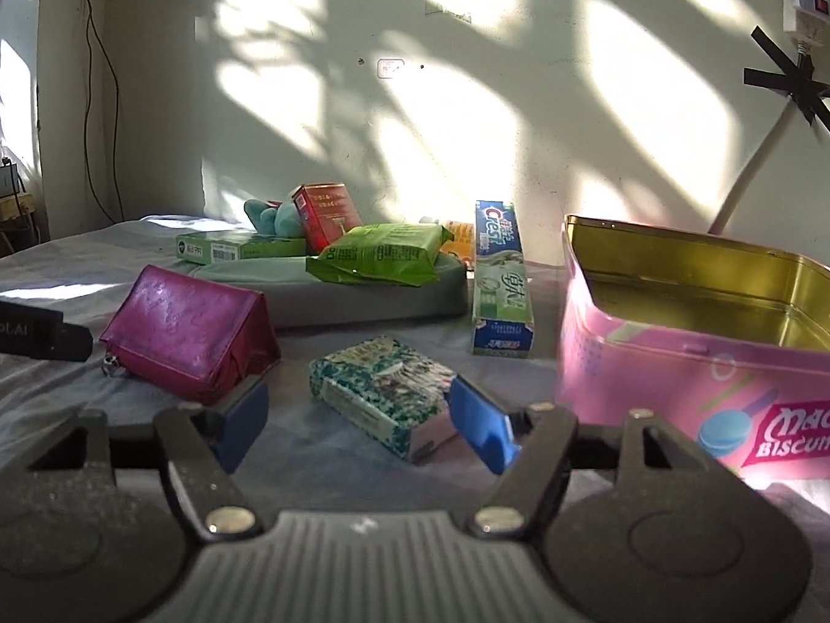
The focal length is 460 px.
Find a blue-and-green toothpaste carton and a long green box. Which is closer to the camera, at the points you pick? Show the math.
Blue-and-green toothpaste carton: at (500, 280), depth ≈ 31.4 cm
Long green box: at (237, 246), depth ≈ 39.4 cm
Compare the depths: 31.4 < 39.4
Closer to the camera: blue-and-green toothpaste carton
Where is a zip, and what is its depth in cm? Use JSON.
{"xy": [111, 364], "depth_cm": 24.7}
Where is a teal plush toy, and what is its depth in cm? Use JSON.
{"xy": [273, 217], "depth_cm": 48.5}
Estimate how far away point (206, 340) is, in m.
0.237
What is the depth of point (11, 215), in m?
0.584
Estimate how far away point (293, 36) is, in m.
0.539
